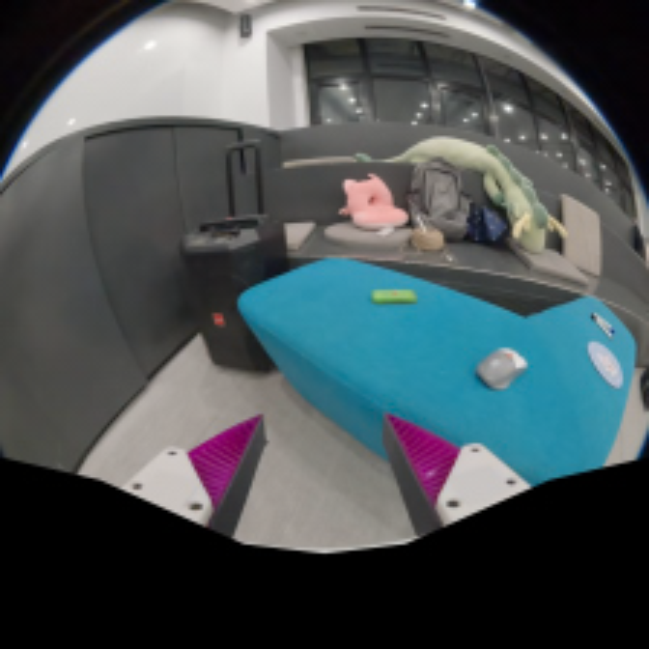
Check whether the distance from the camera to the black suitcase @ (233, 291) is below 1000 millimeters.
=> Yep.
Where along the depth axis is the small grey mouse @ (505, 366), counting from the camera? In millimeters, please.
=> Estimated at 355 millimeters.
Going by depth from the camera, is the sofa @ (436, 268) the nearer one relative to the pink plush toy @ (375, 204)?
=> Yep.
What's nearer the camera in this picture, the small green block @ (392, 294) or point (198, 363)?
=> Pretty sure it's the small green block @ (392, 294).
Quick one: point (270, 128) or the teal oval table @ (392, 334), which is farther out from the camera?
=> Farther: point (270, 128)
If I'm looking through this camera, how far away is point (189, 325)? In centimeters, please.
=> 119 centimeters.
